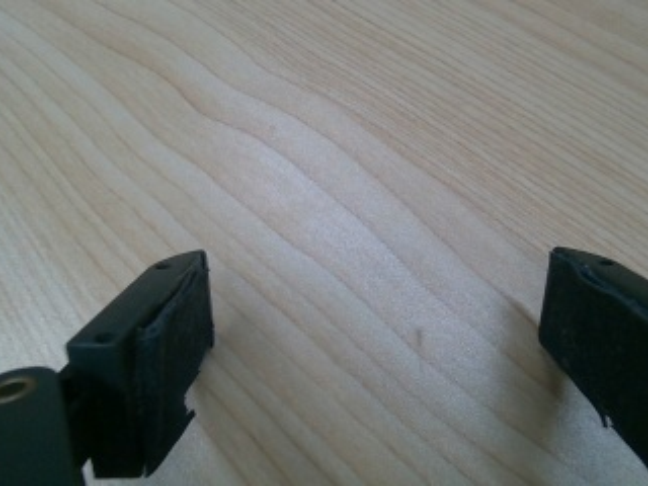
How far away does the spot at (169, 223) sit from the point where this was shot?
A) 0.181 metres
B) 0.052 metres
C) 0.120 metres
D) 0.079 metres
C
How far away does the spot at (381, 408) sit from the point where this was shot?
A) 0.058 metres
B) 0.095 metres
B
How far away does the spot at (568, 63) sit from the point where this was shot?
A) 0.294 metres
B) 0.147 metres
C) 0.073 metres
B
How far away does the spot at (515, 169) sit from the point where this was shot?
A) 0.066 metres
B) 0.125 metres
B
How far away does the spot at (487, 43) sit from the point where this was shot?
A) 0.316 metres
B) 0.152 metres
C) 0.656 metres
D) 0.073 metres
B
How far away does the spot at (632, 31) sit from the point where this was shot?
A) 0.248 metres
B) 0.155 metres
B
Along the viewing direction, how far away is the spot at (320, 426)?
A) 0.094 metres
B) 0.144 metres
A
